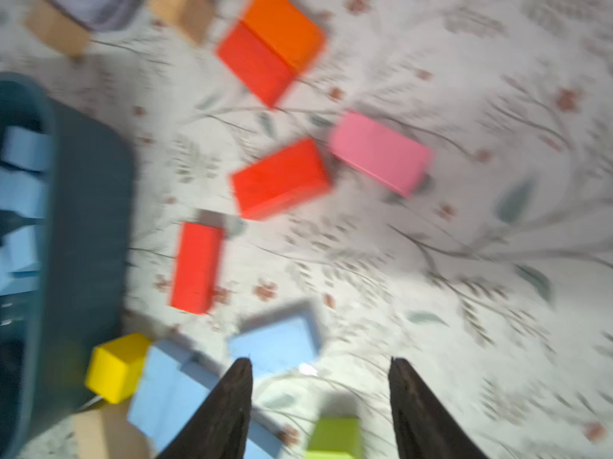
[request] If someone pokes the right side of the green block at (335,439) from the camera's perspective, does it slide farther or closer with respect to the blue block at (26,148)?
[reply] closer
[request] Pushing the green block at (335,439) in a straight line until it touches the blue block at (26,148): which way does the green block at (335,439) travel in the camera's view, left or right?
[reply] left
